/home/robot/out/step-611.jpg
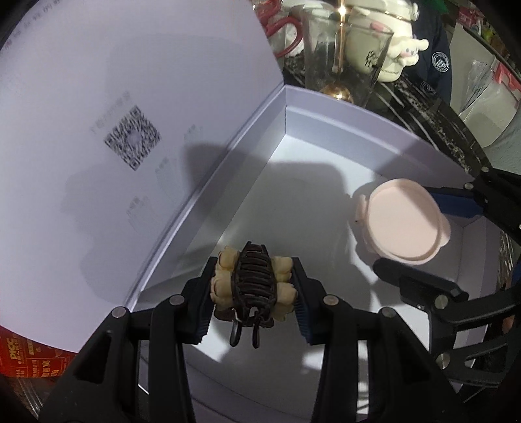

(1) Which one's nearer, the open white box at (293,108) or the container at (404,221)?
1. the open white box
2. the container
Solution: 2.
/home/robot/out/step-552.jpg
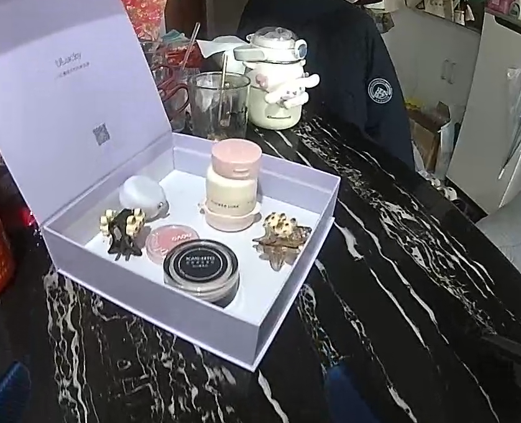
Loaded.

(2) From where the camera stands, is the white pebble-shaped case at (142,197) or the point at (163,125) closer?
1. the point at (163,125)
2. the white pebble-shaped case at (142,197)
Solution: 2.
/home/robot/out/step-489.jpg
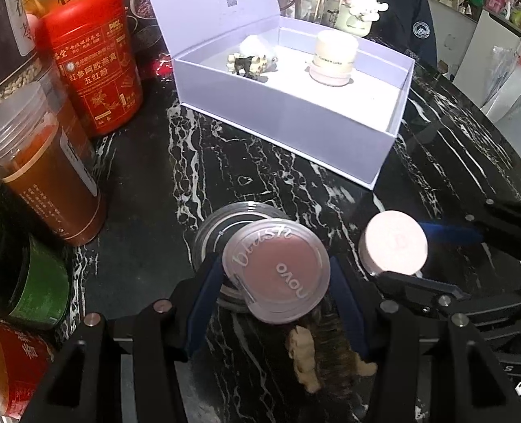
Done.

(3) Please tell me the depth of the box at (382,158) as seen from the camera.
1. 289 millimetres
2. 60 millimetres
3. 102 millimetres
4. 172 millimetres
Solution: 4.
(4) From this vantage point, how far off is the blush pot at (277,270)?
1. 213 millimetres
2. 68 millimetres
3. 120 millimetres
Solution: 3.
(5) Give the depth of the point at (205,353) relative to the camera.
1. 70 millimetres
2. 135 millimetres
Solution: 2.
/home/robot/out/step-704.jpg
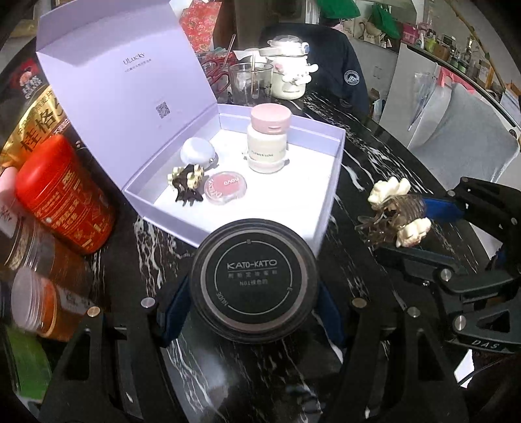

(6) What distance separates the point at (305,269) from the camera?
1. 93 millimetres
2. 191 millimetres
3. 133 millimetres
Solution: 1.
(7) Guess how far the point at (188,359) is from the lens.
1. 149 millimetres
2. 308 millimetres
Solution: 1.
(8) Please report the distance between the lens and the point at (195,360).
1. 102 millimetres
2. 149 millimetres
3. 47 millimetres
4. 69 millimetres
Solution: 2.
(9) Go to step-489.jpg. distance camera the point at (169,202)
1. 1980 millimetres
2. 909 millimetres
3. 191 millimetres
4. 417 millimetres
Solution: 3.
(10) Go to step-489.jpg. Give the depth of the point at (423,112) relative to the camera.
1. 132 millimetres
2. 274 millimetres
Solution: 2.
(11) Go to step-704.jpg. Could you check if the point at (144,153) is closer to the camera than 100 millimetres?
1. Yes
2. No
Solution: 2.
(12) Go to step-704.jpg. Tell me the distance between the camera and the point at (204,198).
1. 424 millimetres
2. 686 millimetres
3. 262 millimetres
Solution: 3.
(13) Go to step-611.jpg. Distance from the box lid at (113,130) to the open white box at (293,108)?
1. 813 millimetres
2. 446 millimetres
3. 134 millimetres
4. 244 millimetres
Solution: 3.
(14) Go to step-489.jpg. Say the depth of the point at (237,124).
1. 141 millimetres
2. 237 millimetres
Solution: 2.
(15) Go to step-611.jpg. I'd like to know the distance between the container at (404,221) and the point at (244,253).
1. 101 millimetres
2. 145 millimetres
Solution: 1.
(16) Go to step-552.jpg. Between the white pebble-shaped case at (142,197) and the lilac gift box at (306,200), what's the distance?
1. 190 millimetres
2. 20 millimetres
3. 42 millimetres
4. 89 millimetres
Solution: 1.
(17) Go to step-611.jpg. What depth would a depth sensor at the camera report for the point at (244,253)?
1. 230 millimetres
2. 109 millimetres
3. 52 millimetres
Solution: 2.
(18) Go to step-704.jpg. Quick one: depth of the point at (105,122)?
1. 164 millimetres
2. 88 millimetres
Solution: 1.
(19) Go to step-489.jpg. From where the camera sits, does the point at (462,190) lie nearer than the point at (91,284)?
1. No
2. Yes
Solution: 1.
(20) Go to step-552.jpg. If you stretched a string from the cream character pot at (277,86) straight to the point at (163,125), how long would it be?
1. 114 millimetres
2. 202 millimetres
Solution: 2.
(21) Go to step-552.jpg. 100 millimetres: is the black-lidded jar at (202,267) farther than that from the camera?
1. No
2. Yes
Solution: 2.
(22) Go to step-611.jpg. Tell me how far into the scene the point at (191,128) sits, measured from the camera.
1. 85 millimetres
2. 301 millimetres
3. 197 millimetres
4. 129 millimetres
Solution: 1.
